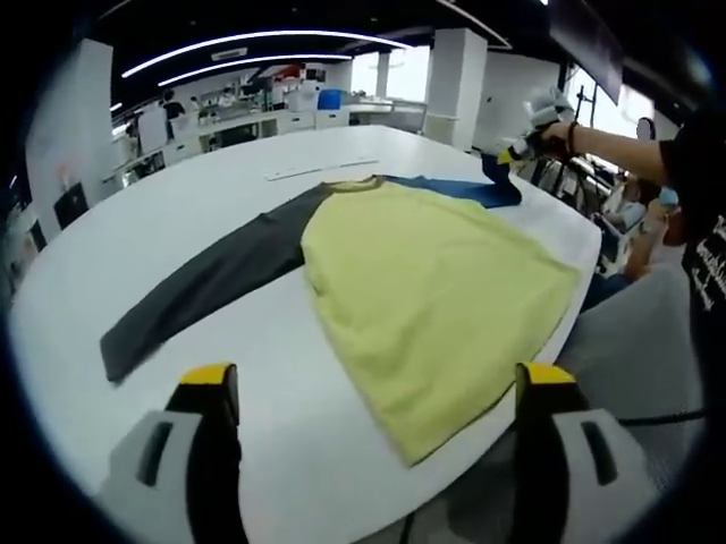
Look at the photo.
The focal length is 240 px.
- camera range to the large white round-edged table at (193,215) (cm): 35.8
- depth reading for the spot at pixel (477,384) (cm): 17.2
- d(the spot at pixel (477,384), the large white round-edged table at (193,215)) (cm): 51.4
